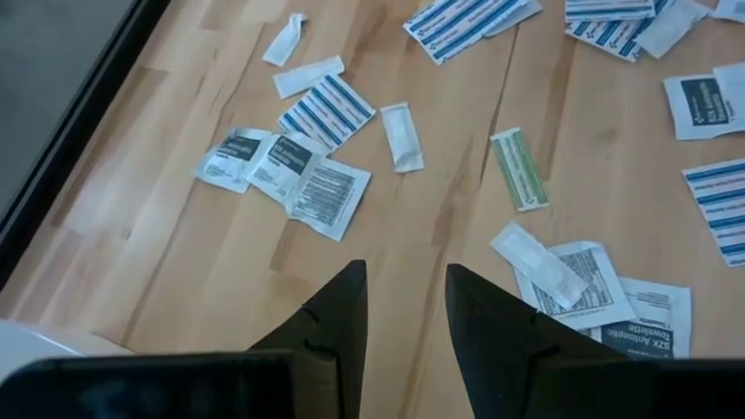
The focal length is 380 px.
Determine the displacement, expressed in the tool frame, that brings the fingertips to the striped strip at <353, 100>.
left: 29 millimeters, up: 36 millimeters and forward: 222 millimeters

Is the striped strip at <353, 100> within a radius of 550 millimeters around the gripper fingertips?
yep

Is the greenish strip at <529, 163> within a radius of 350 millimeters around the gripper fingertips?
yep

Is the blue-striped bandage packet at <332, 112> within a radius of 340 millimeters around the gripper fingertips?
yep

